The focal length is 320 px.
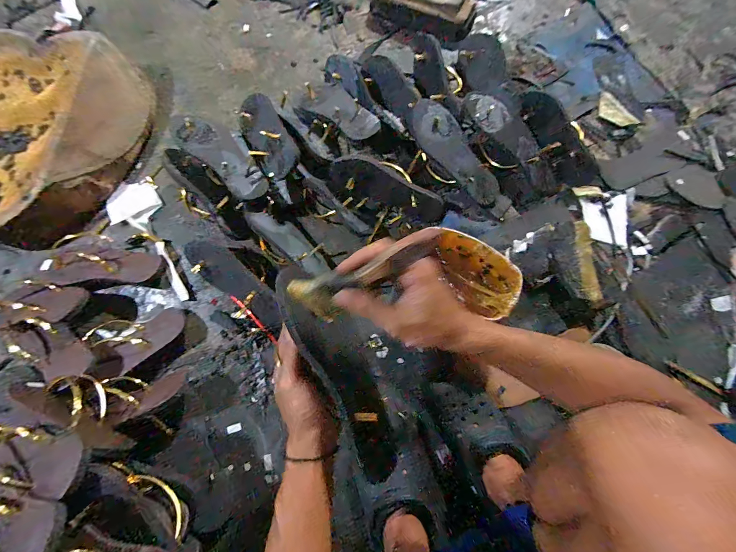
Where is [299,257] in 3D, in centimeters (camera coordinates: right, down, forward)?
(-12.8, -3.5, 59.8)

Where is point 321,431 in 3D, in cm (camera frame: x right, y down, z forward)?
(-4.7, 15.9, 32.7)

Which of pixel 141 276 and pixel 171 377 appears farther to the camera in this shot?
pixel 141 276

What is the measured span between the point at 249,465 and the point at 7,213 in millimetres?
656

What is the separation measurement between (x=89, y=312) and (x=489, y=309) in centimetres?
72.1

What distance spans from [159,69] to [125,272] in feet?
1.542

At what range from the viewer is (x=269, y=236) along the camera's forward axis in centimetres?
60.3

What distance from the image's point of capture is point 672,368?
1.867 ft

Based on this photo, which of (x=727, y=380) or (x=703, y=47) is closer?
(x=727, y=380)

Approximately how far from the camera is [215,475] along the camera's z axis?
20.56 inches

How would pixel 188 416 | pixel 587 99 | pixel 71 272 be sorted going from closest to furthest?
pixel 188 416
pixel 71 272
pixel 587 99

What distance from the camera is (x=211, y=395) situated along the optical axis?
573 mm

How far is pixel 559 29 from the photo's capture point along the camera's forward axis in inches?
30.01

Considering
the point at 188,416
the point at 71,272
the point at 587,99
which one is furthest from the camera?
the point at 587,99

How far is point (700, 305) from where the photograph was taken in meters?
0.599

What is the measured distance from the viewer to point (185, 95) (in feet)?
2.438

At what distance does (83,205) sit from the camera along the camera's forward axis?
64.3 cm

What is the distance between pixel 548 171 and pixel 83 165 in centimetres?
94.3

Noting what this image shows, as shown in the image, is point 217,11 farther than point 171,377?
Yes

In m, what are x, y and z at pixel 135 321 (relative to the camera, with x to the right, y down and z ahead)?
(-0.449, 0.087, 0.620)

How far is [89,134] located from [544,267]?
94.0cm

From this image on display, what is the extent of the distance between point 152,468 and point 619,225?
93.6cm

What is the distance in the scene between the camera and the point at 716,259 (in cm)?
60.8
